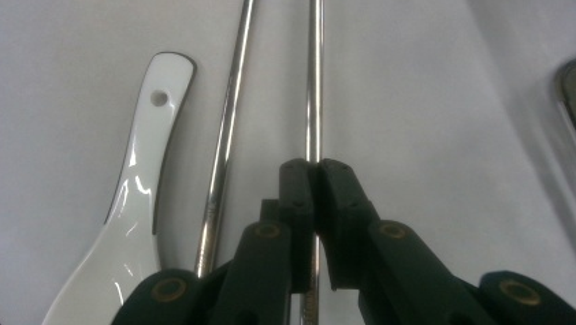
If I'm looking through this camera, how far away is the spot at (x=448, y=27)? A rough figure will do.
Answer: That's 126 millimetres.
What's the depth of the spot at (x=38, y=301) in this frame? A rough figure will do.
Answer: Somewhere near 122 millimetres.
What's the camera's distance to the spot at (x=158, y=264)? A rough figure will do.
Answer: 108 millimetres, roughly.
